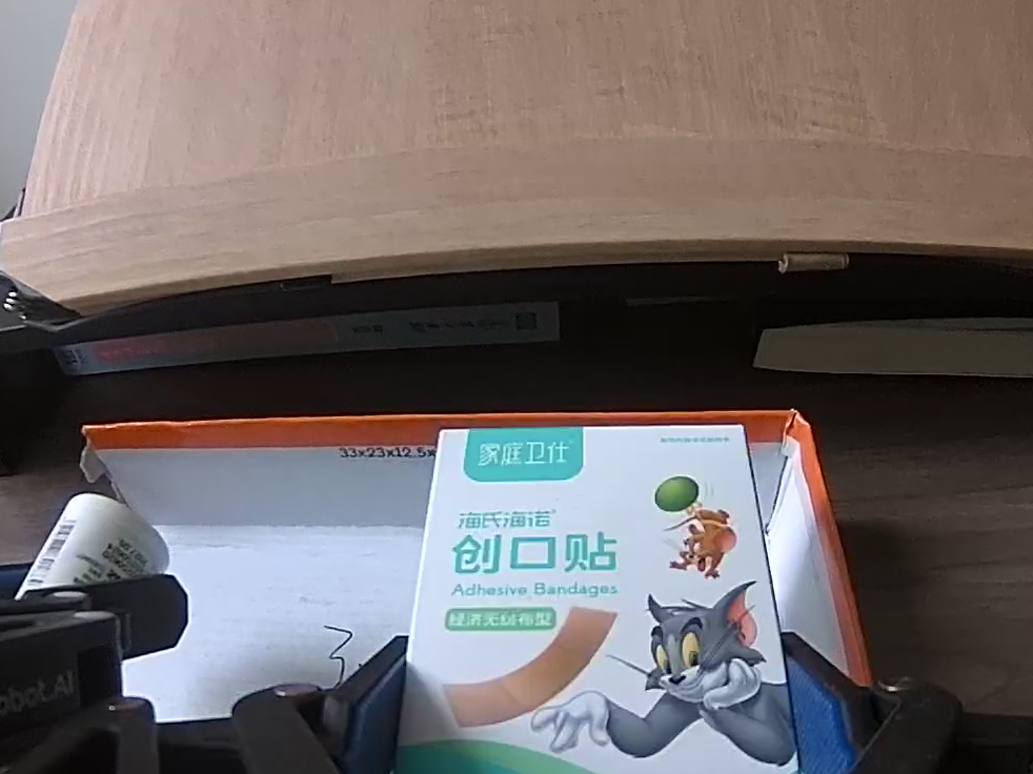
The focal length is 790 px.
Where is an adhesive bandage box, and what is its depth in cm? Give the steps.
Position in the image: (594, 681)
Edge pixels: (410, 649), (779, 641)
Apparent size = √((779 - 410)² + (649 - 641)²) = 369 px
True size ≈ 6.0 cm
Depth = focal length × true size / apparent size = 790 × 6.0 / 369 = 12.8 cm
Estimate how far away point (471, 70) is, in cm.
22.1
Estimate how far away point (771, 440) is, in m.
0.22
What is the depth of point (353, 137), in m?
0.22
